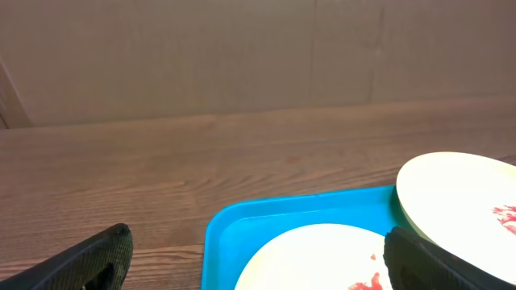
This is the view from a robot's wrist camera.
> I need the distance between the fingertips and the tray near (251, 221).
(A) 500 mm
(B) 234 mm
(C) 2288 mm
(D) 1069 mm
(B)
